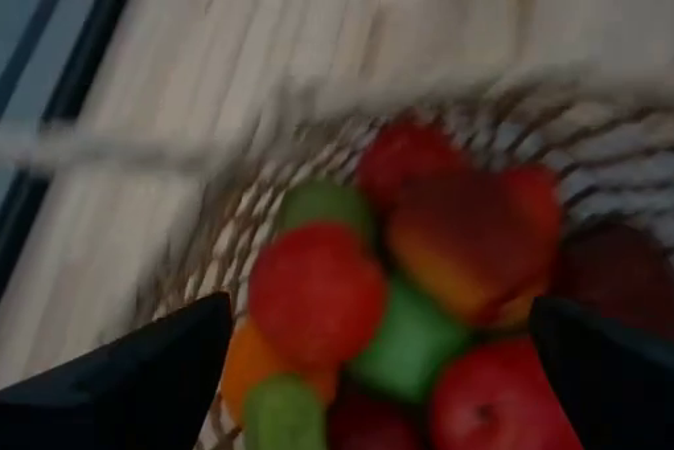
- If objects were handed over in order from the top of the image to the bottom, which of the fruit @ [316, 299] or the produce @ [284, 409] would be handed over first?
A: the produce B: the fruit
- B
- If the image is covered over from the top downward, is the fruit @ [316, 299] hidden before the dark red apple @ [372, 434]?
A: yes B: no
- A
